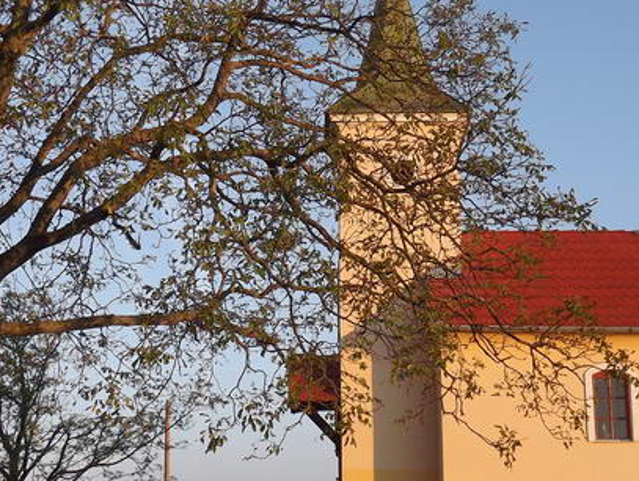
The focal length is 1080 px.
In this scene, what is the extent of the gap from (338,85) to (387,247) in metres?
2.15

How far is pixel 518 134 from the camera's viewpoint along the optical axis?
13390 mm

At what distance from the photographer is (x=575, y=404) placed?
20.4 metres

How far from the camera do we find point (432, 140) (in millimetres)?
13813

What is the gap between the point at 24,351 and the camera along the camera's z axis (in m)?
22.8

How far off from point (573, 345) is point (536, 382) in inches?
42.6

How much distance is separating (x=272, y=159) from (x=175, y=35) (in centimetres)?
190

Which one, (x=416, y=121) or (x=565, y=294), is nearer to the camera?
(x=416, y=121)

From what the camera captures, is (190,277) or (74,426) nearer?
(190,277)

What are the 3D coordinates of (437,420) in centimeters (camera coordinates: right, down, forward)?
(245, 374, 2236)

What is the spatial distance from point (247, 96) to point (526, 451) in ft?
35.4

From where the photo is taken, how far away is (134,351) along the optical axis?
476 inches

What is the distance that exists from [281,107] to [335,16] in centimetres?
140

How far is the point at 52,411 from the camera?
980 inches

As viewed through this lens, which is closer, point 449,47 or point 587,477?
point 449,47

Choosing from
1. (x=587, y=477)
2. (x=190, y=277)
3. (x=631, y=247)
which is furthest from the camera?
(x=631, y=247)

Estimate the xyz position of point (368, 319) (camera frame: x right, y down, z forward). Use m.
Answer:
(0.61, 1.00, 13.60)

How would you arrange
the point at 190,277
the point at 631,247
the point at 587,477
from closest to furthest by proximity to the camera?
the point at 190,277, the point at 587,477, the point at 631,247

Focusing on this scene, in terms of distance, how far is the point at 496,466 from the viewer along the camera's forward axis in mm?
21017

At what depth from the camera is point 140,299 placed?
14195 millimetres

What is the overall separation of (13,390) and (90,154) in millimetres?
13375

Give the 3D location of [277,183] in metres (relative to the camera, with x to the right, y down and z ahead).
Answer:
(-0.50, -0.67, 12.73)

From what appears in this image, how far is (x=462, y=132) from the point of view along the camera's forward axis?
539 inches
